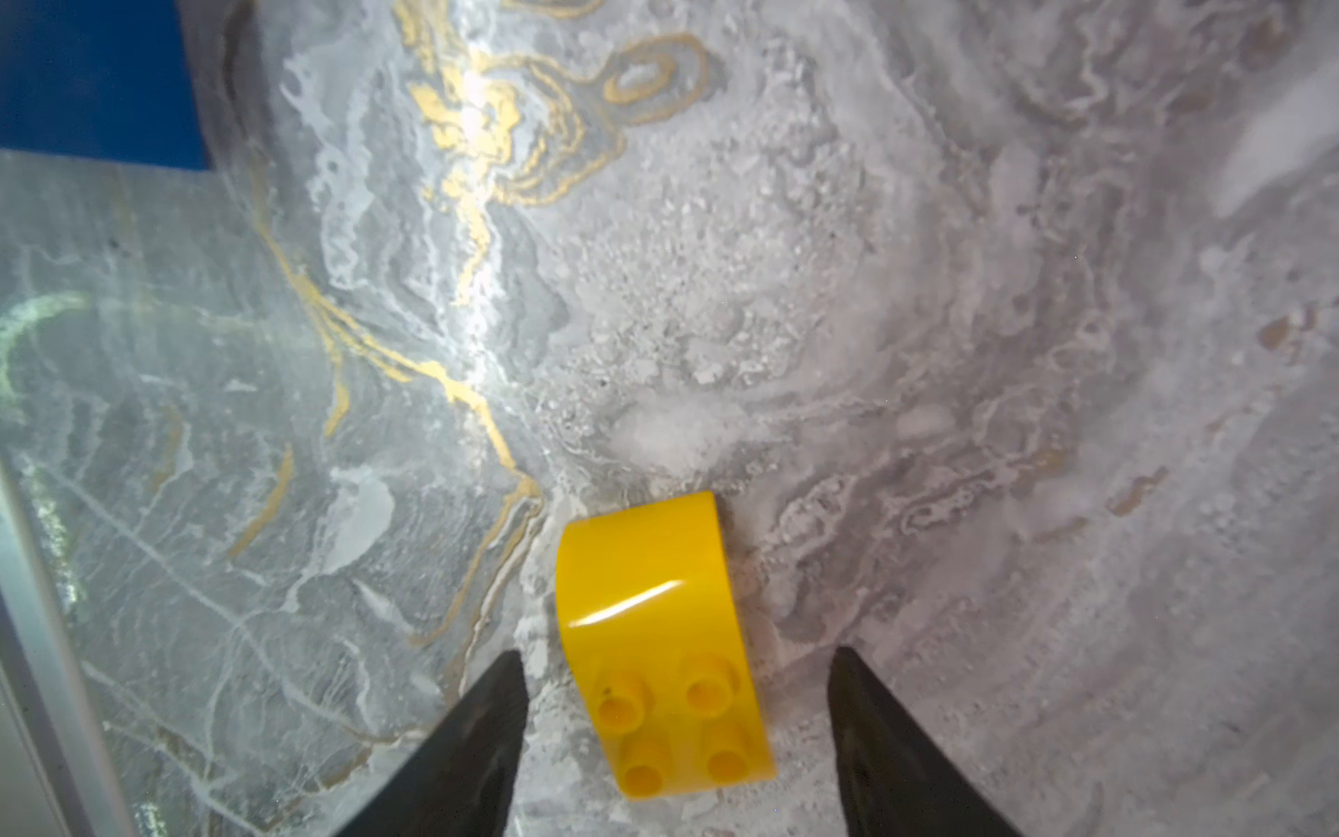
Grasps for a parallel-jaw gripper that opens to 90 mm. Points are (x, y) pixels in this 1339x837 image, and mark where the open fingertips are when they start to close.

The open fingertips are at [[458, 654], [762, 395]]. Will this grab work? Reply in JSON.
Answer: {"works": false, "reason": "slips"}

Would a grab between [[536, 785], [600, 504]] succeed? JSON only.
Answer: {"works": false, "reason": "slips"}

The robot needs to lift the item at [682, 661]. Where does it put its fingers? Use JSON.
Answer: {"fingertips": [[547, 658], [798, 608]]}

